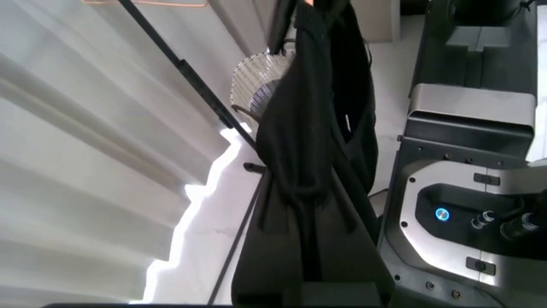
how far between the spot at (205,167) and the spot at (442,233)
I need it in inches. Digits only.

47.5

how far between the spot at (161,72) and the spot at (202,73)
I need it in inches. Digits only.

8.2

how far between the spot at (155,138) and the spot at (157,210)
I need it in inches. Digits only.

13.0

